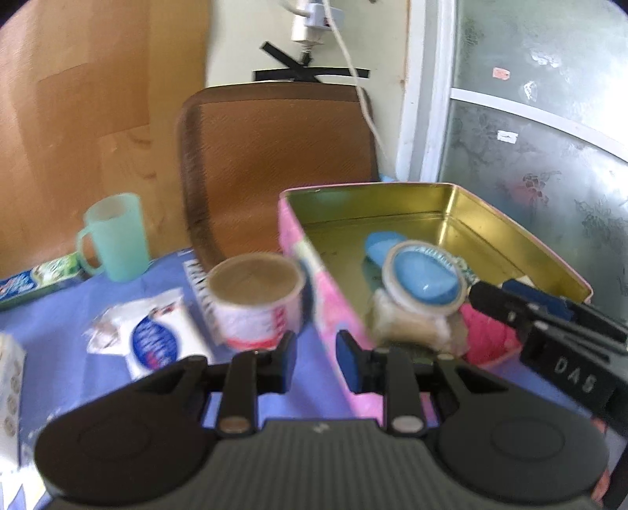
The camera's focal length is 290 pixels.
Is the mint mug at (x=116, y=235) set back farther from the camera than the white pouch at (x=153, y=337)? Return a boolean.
True
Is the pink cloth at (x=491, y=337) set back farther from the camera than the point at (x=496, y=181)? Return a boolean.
False
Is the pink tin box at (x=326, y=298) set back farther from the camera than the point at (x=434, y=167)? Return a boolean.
False
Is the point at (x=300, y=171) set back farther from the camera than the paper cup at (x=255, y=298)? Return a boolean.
True
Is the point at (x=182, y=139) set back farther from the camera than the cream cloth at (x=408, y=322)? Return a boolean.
True
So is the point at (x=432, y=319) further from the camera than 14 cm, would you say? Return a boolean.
True
